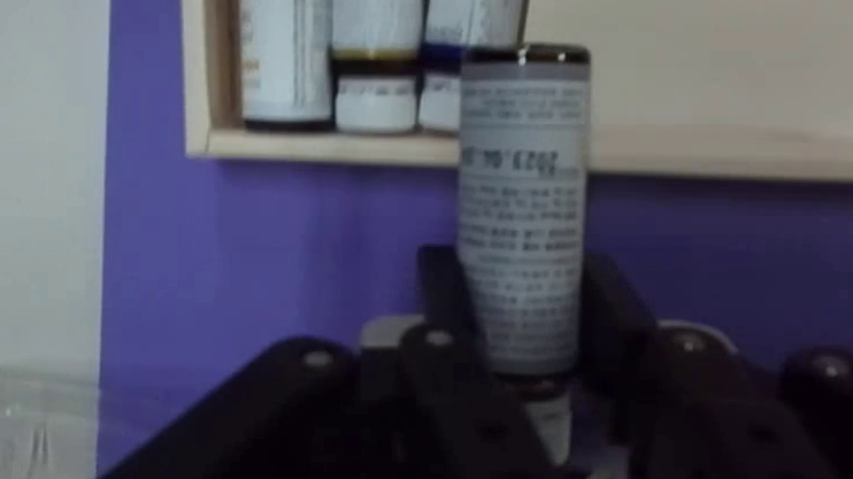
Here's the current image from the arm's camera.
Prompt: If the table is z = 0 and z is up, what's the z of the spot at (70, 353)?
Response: about 0.0 cm

